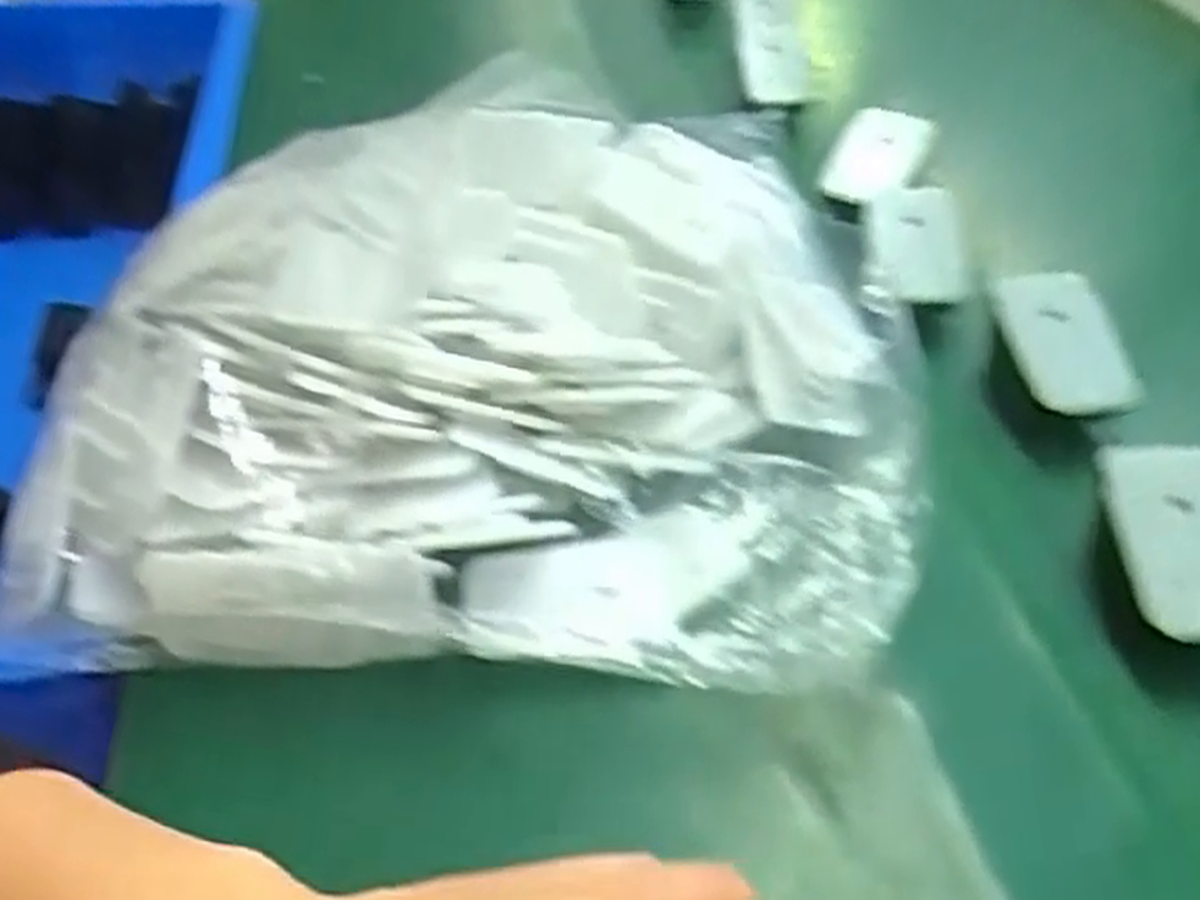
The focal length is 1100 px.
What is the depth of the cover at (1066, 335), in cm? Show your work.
Edges: (1031, 273), (1098, 416)
True size ≈ 6.4 cm
Size in the image = √((1098 − 1031)² + (416 − 273)²) = 158 px
Distance from the camera = focal length × true size ÷ size in the image = 1100 × 6.4 ÷ 158 = 44.6 cm
